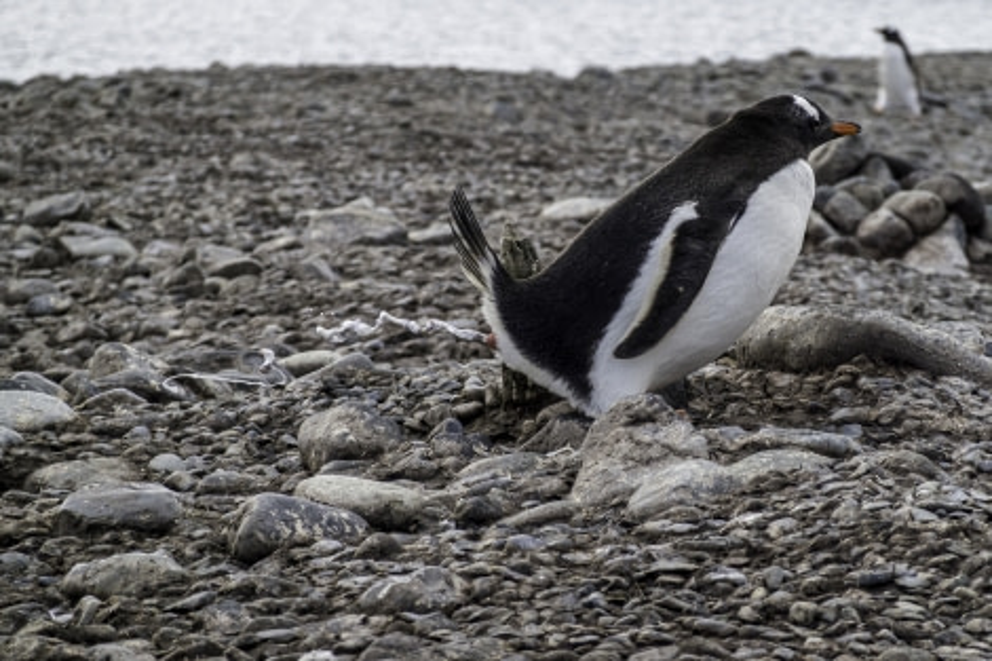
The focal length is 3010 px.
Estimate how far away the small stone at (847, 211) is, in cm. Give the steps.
Edges: (827, 198), (860, 223)
True span ≈ 18.5 cm
Span in the image = √((860 − 827)² + (223 − 198)²) = 41 px
Depth = focal length × true span / span in the image = 3010 × 18.5 / 41 = 1358.2 cm
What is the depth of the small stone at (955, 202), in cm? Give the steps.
Edges: (925, 176), (985, 225)
True span ≈ 35.0 cm
Span in the image = √((985 − 925)² + (225 − 176)²) = 77 px
Depth = focal length × true span / span in the image = 3010 × 35.0 / 77 = 1368.2 cm
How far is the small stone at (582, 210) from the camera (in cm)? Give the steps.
Edges: (543, 208), (608, 207)
True span ≈ 30.8 cm
Span in the image = √((608 − 543)² + (208 − 207)²) = 65 px
Depth = focal length × true span / span in the image = 3010 × 30.8 / 65 = 1426.3 cm
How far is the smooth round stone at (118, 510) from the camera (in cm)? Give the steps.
Edges: (57, 507), (183, 509)
True span ≈ 28.4 cm
Span in the image = √((183 − 57)² + (509 − 507)²) = 126 px
Depth = focal length × true span / span in the image = 3010 × 28.4 / 126 = 678.4 cm
